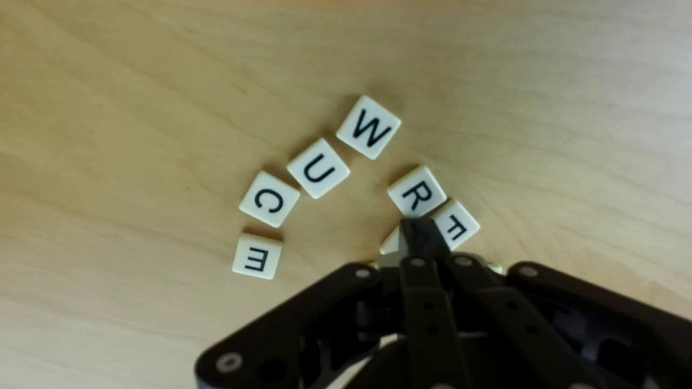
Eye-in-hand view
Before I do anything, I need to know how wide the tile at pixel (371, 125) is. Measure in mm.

19

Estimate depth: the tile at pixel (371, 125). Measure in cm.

15.0

